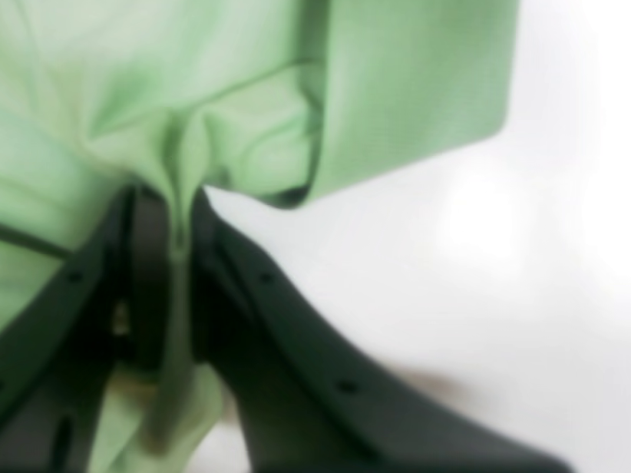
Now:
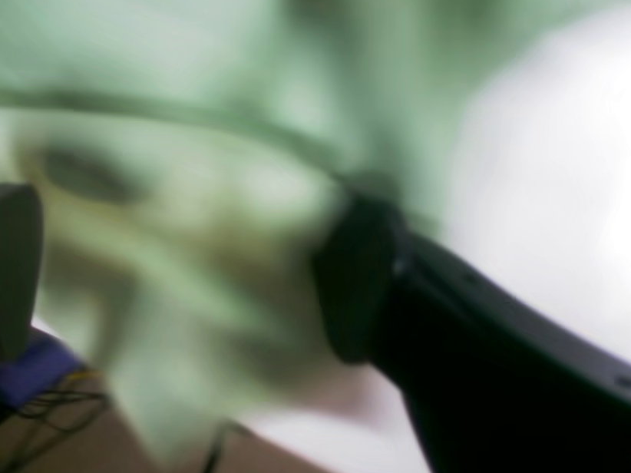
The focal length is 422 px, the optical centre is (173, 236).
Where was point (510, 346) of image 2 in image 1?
on the gripper
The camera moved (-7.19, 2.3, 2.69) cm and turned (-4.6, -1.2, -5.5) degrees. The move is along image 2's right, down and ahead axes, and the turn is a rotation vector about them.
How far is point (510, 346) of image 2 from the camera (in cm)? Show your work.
In image 1: it moves with the camera, so can't triangulate
Estimated depth ~ 5.4 cm
